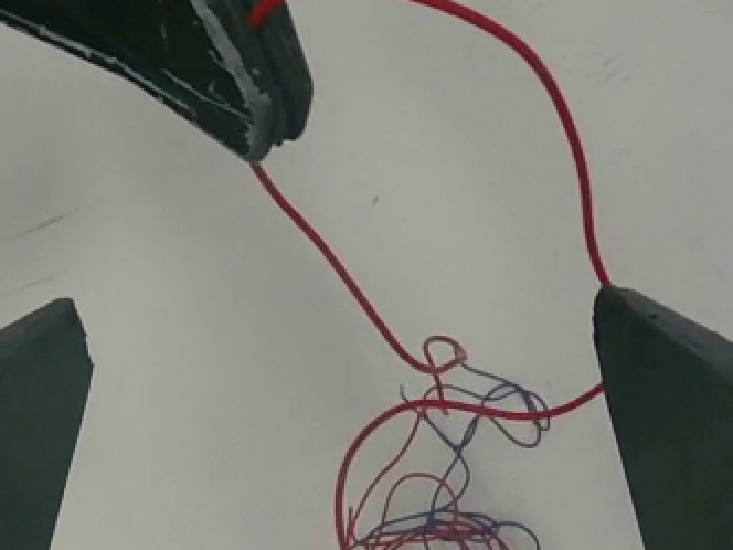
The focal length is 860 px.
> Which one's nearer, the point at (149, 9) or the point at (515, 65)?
point at (149, 9)
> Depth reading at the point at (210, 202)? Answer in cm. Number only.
58.6
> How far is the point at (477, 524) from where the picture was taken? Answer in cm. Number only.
49.1
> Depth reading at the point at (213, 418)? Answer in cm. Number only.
52.3
